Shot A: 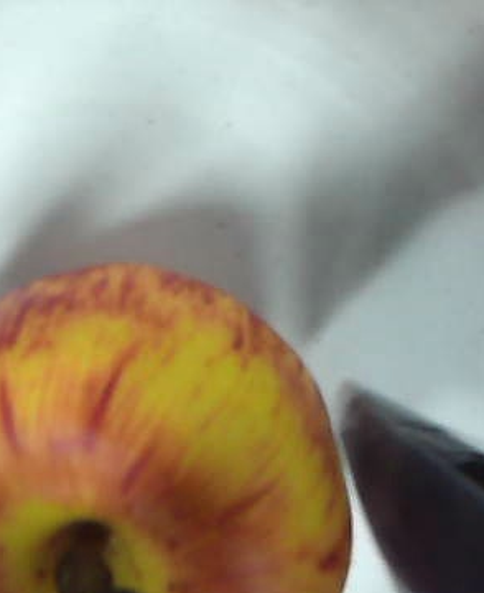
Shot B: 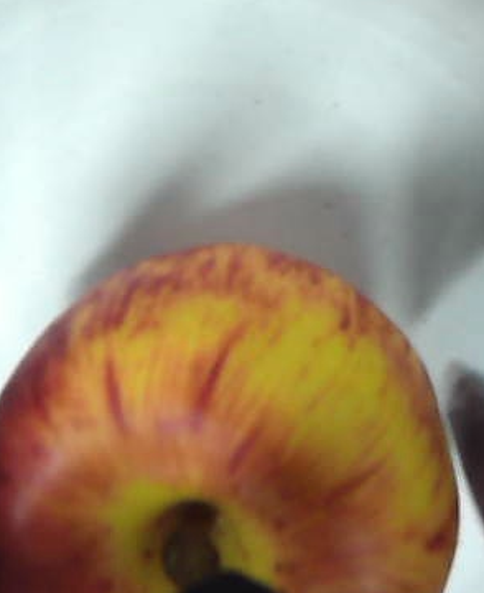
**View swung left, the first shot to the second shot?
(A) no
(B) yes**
B

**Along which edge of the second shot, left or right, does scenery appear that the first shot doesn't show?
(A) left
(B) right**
A

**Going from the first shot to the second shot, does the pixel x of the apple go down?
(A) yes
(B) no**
B

